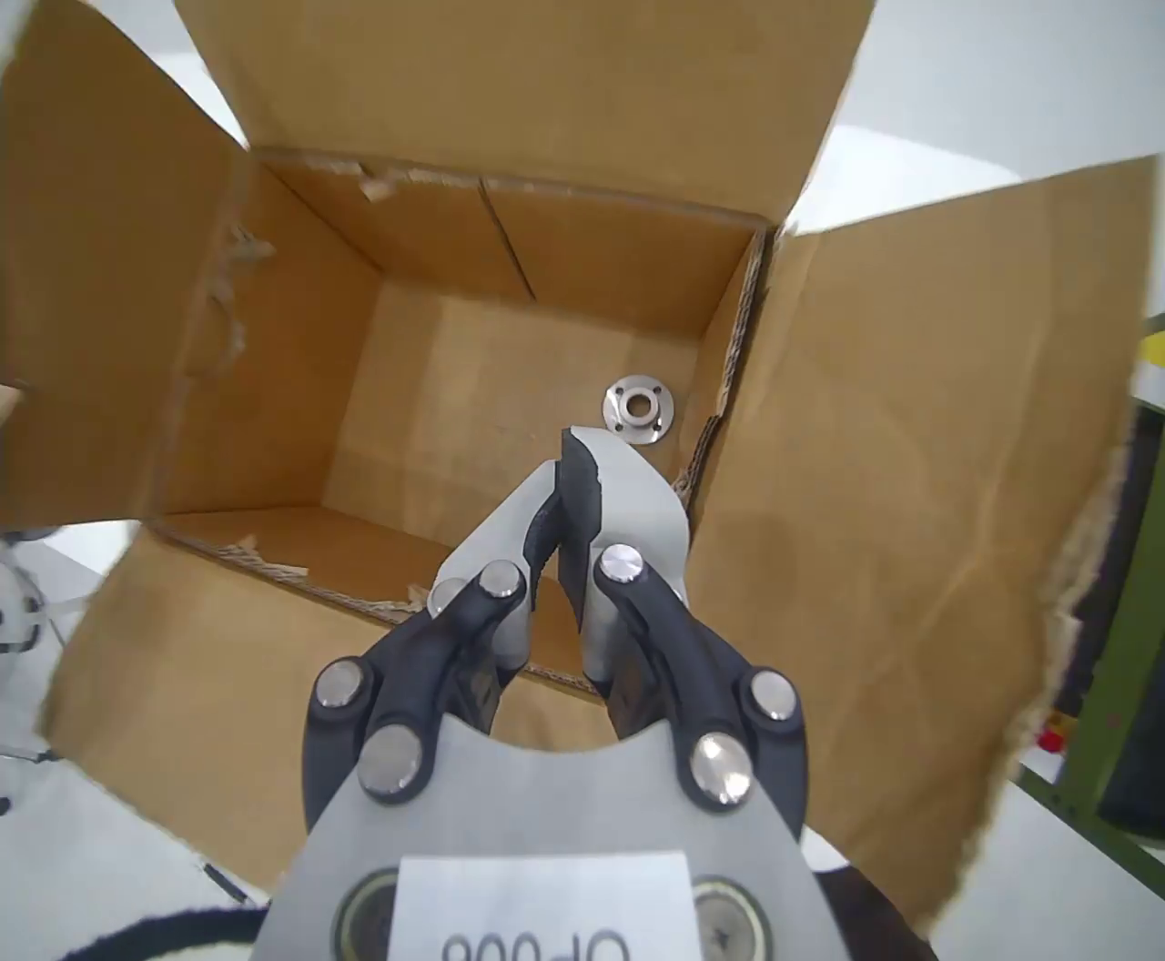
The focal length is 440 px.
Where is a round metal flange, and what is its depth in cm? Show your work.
Position in the image: (637, 410)
Endpoints: (602, 410), (673, 410)
Apparent span = 673 - 602 = 71 px
Actual span: about 5.7 cm
Depth = focal length * actual span / apparent span = 440 * 5.7 / 71 = 35.3 cm
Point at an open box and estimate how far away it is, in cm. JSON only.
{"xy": [546, 93], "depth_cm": 16.2}
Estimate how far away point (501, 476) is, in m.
0.369
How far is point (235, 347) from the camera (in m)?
0.267
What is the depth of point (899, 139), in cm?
33.3
